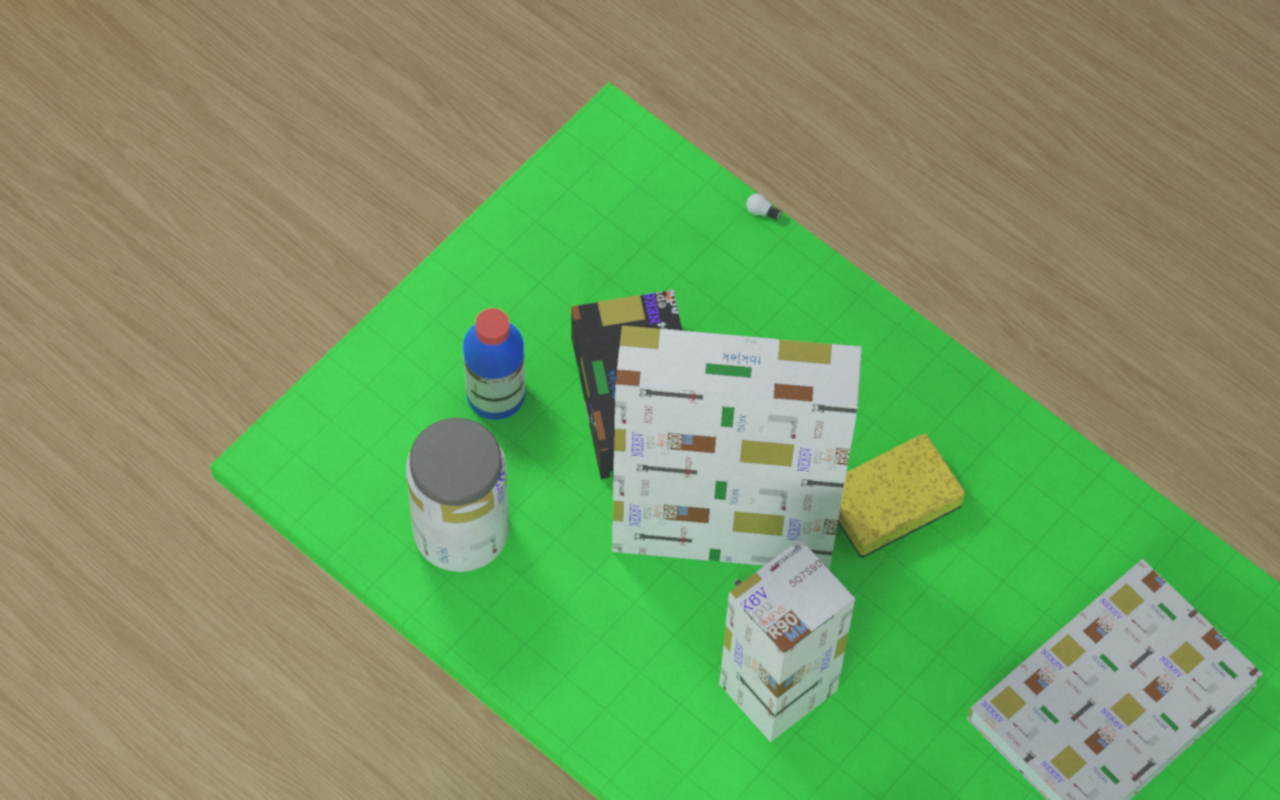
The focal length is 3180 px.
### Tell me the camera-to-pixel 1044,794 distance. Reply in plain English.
In this image, the depth of pixel 1044,794 is roughly 2.73 m.

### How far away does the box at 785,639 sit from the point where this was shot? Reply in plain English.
The box at 785,639 has a depth from the camera of 2.58 m.

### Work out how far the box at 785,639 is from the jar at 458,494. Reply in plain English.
As the crow flies, the box at 785,639 to the jar at 458,494 is 0.32 m.

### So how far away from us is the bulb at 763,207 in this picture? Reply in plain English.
The camera sees the bulb at 763,207 at a depth of 2.98 m.

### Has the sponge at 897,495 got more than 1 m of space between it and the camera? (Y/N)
Y

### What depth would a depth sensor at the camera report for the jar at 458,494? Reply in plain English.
Relative to the camera, the jar at 458,494 sits at a depth of 2.69 m.

